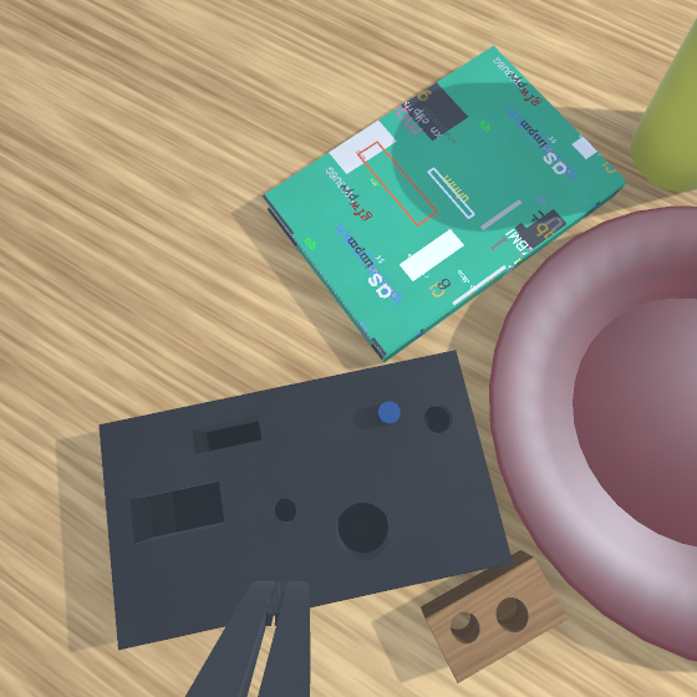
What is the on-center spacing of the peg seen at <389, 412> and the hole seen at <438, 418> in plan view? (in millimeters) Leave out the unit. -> 27
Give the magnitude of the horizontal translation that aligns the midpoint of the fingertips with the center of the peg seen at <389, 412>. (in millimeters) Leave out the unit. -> 74
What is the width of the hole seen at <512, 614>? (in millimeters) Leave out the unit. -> 16
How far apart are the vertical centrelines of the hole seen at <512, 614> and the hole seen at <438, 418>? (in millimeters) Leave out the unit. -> 104
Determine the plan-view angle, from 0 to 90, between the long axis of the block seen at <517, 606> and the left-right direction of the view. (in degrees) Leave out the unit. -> 27
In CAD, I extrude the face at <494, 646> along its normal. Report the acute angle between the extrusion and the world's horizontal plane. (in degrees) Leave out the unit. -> 90
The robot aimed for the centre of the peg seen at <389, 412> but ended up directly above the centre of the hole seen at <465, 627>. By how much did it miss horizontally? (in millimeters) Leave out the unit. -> 113
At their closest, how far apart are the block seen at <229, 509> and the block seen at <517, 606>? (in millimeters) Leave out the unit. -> 4
